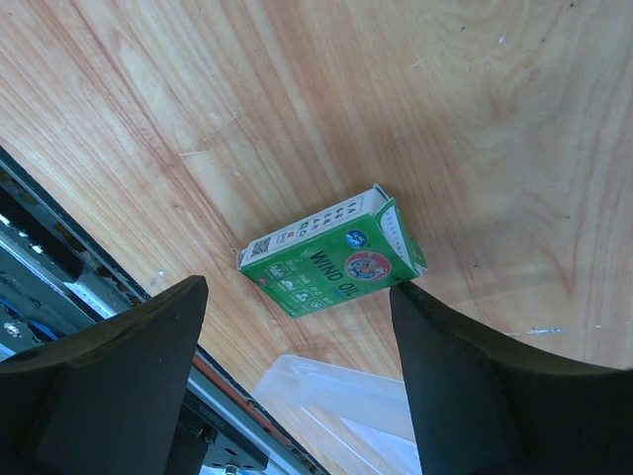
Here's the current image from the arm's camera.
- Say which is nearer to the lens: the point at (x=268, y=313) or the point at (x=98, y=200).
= point at (x=98, y=200)
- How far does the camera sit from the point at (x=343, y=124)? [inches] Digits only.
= 4.6
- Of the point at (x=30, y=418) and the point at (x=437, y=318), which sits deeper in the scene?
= point at (x=437, y=318)
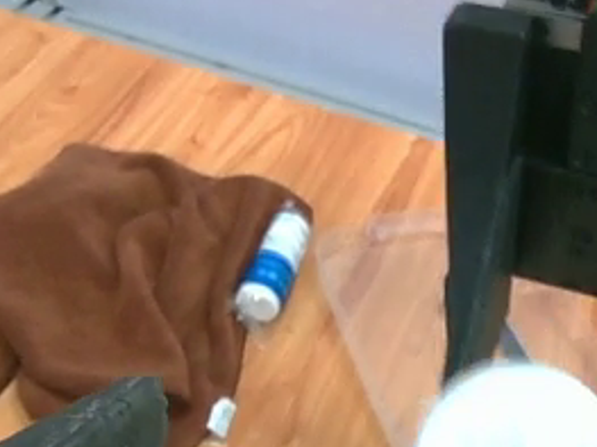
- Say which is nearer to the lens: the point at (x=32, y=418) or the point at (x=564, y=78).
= point at (x=564, y=78)
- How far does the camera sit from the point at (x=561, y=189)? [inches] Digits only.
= 9.9
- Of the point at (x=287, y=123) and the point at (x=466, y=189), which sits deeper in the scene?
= point at (x=287, y=123)
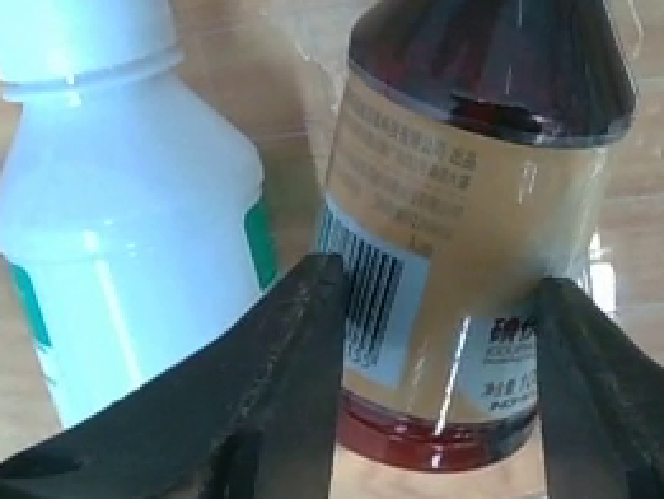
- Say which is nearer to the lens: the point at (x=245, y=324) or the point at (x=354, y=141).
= point at (x=245, y=324)
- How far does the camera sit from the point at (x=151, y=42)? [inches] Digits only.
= 6.3
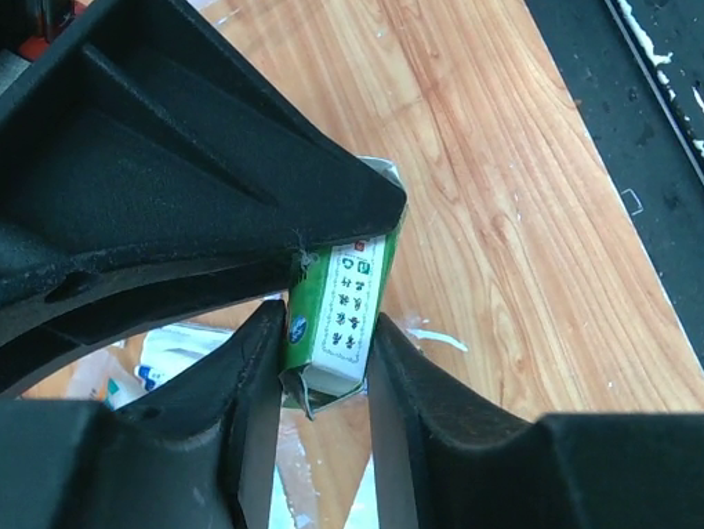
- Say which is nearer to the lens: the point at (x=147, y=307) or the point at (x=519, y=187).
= point at (x=147, y=307)
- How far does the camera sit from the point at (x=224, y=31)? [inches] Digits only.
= 14.5
